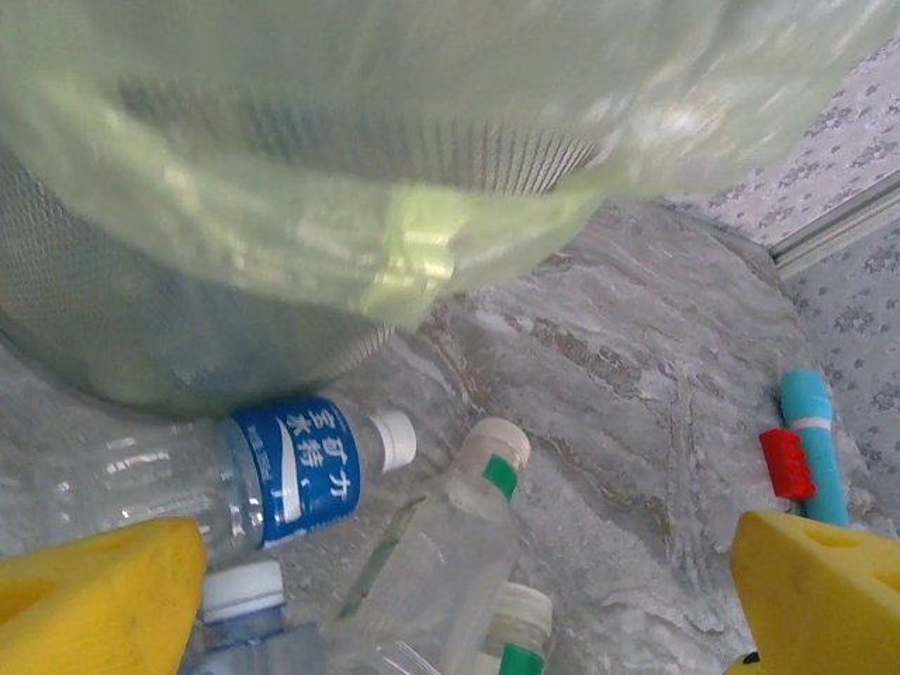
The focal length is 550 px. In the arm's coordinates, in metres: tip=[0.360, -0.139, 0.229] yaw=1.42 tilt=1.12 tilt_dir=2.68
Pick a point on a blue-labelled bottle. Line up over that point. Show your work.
Blue-labelled bottle: pixel (270, 474)
Where the gripper would land: (235, 633)
Offset right in the image ≈ -0.003 m
Offset up in the image ≈ 0.057 m
Image right, in the arm's axes = (cos(yaw), sin(yaw)) = (cos(1.42), sin(1.42)) = (0.150, 0.989)
Image up, in the arm's axes = (-sin(yaw), cos(yaw)) = (-0.989, 0.150)
Move = offset right × image right + offset up × image up = -0.003 × (0.150, 0.989) + 0.057 × (-0.989, 0.150) = (-0.057, 0.006) m
New position = tip + move = (0.360, -0.139) + (-0.057, 0.006) = (0.303, -0.133) m
Distance to move = √((-0.057)² + 0.006²) = 0.057 m
Lined up before moving (within 0.02 m)? 0.057 ≥ 0.02, so no
